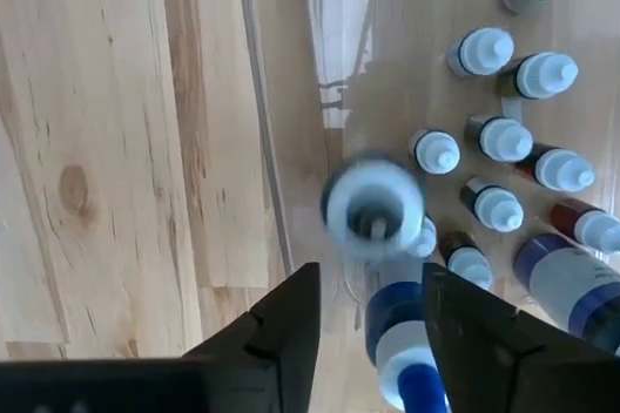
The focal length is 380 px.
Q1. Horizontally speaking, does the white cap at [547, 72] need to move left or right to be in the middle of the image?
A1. Left

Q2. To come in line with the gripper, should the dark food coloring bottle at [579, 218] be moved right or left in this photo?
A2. Left

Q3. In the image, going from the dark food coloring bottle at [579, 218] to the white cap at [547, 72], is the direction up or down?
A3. Up

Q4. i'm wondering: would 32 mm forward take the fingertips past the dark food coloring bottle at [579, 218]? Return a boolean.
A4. False

